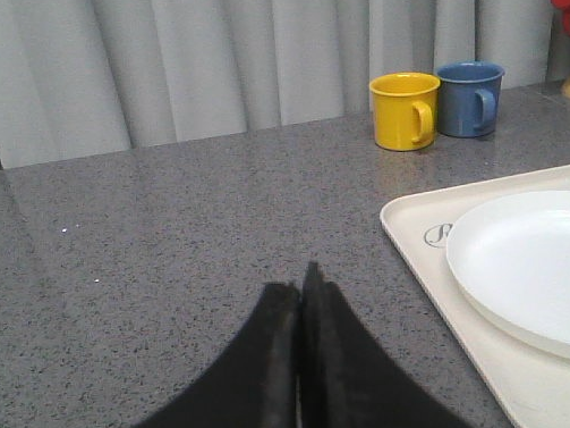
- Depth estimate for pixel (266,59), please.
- 69.6 cm
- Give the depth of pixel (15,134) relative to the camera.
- 67.2 cm
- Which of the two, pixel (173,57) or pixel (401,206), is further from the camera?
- pixel (173,57)
